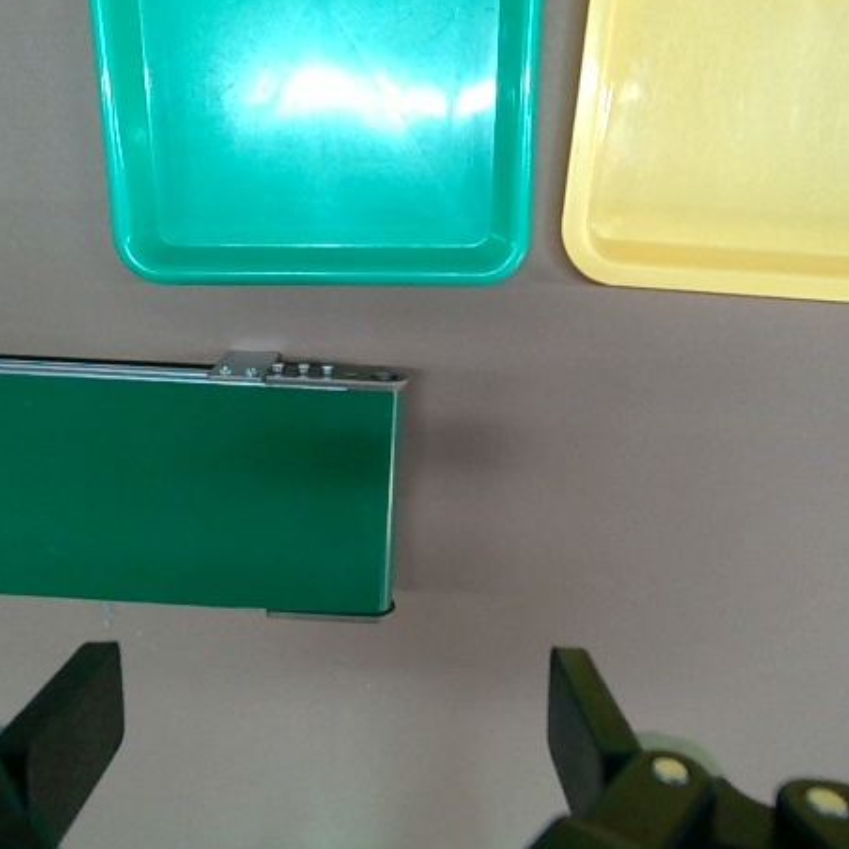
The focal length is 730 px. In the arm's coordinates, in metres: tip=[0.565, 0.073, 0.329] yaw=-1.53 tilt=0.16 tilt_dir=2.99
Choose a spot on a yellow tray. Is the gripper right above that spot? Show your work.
Yellow tray: at (780, 130)
Spot straight below the gripper: (379, 379)
Gap right in the image ≈ 0.242 m
Gap up in the image ≈ 0.139 m
Image right, in the arm's axes = (cos(yaw), sin(yaw)) = (cos(-1.53), sin(-1.53)) = (0.041, -0.999)
Image up, in the arm's axes = (-sin(yaw), cos(yaw)) = (0.999, 0.041)
Move = gap right × image right + gap up × image up = 0.242 × (0.041, -0.999) + 0.139 × (0.999, 0.041) = (0.149, -0.236) m
Target = tip + move = (0.565, 0.073) + (0.149, -0.236) = (0.714, -0.163) m
Distance to move = √(0.149² + (-0.236)²) = 0.279 m
Lined up (within 0.02 m)? 0.279 ≥ 0.02, so no
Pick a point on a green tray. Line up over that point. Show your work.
Green tray: at (320, 108)
Spot straight below the gripper: (379, 379)
Gap right in the image ≈ -0.036 m
Gap up in the image ≈ 0.156 m
Image right, in the arm's axes = (cos(yaw), sin(yaw)) = (cos(-1.53), sin(-1.53)) = (0.041, -0.999)
Image up, in the arm's axes = (-sin(yaw), cos(yaw)) = (0.999, 0.041)
Move = gap right × image right + gap up × image up = -0.036 × (0.041, -0.999) + 0.156 × (0.999, 0.041) = (0.154, 0.042) m
Target = tip + move = (0.565, 0.073) + (0.154, 0.042) = (0.719, 0.115) m
Distance to move = √(0.154² + 0.042²) = 0.160 m
Lined up to begin with (within 0.02 m)? 0.160 ≥ 0.02, so no
